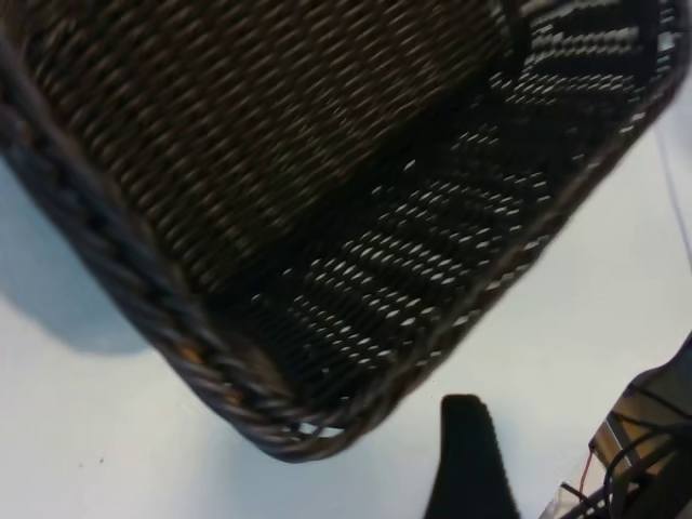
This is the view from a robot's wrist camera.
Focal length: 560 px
sensor-to-point column 136, row 453 distance (centimeters) = 24.3
sensor-to-point column 18, row 85 distance (centimeters) = 15.3
sensor-to-point column 129, row 178 distance (centimeters) = 23.0
sensor-to-point column 533, row 278 distance (centimeters) = 37.7
sensor-to-point column 321, row 156 distance (centimeters) = 28.3
